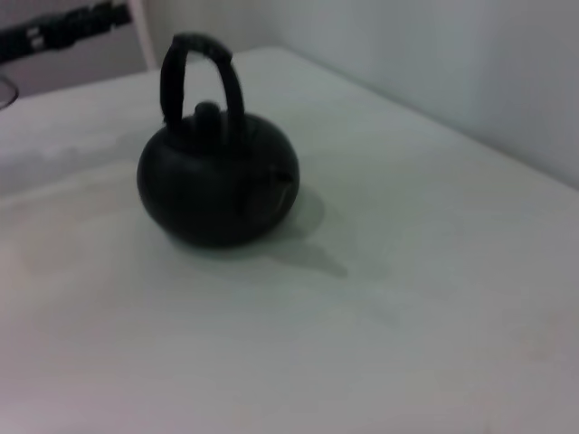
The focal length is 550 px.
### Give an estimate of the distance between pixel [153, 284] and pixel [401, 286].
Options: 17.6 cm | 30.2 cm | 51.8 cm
17.6 cm

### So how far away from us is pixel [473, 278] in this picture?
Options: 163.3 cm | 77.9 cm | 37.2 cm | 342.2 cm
37.2 cm

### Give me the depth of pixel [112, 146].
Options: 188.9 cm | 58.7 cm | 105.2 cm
58.7 cm

